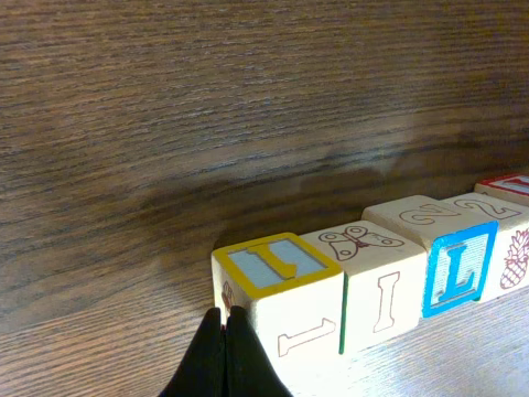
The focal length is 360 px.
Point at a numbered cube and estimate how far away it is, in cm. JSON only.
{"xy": [454, 233], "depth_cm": 11.1}
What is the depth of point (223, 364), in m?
0.071
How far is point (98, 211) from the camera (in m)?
0.098
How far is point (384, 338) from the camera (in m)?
0.109
